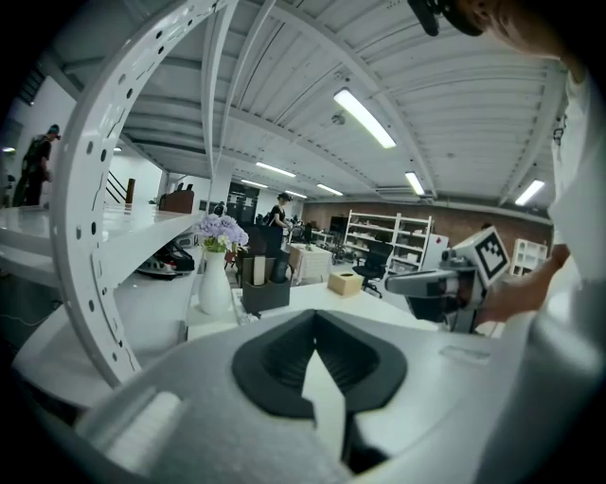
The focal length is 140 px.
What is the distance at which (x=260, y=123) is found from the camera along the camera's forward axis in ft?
6.922

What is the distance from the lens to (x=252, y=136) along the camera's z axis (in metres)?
2.730

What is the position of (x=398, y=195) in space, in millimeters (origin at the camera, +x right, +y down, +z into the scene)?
(2819, -1434, 4061)

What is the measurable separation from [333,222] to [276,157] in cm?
312.5

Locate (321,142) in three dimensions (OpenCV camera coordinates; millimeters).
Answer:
(243, -2098, 2715)

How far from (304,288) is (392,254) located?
4.294 meters

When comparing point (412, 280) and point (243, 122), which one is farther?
point (243, 122)

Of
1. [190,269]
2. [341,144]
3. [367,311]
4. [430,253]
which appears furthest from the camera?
[430,253]

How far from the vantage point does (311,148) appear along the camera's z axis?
2.802 m

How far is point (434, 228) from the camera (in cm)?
342.3

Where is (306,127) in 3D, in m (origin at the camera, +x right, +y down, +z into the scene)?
(-0.072, -2.126, 2.282)

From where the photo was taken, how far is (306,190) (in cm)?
523.7

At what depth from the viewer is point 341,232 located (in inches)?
206.51

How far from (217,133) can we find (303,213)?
17.288ft

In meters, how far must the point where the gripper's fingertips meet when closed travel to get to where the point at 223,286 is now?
0.385

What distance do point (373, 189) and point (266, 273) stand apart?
4721mm

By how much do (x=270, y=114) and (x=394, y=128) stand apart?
2096 mm

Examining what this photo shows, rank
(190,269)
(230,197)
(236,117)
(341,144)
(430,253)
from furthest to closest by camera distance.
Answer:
(230,197) → (430,253) → (341,144) → (236,117) → (190,269)

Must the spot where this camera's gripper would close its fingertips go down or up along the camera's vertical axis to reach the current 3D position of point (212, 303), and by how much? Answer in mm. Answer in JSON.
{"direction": "down", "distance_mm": 134}

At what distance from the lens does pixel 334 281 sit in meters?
0.732

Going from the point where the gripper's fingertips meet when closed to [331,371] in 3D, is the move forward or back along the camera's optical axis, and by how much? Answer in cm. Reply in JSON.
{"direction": "back", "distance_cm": 3.2}

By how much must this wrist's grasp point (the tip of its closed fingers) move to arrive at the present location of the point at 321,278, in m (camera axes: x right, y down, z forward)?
(0.200, 0.653, 2.437)

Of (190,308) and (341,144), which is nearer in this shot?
(190,308)

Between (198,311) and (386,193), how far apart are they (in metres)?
5.250

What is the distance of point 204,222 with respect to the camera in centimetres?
30.1

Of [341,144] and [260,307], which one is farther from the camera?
[341,144]

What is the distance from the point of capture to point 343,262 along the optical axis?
176.98 inches
